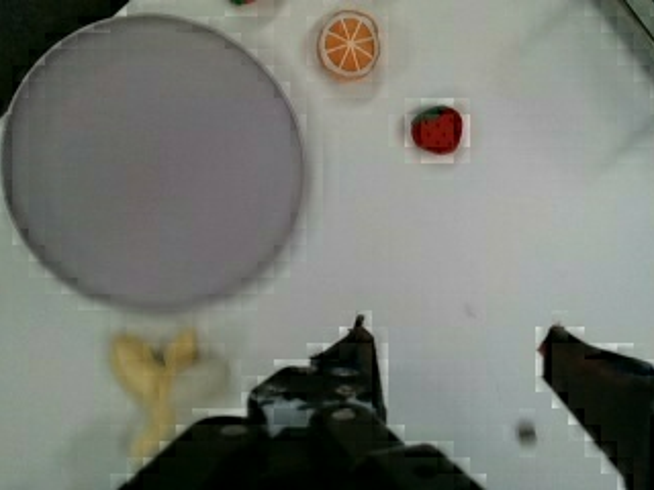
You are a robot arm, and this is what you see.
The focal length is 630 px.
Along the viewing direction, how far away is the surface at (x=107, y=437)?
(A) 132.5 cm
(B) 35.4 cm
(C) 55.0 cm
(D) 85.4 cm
(C)
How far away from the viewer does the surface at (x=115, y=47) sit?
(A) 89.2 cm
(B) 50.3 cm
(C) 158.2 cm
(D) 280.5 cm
(B)
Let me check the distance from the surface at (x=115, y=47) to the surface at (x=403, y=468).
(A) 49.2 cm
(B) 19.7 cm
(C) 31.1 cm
(A)
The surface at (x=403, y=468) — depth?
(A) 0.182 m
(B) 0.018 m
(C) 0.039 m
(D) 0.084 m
(D)
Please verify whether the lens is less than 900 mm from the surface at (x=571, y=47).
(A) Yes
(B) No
(A)
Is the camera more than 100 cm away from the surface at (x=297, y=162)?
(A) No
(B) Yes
(A)
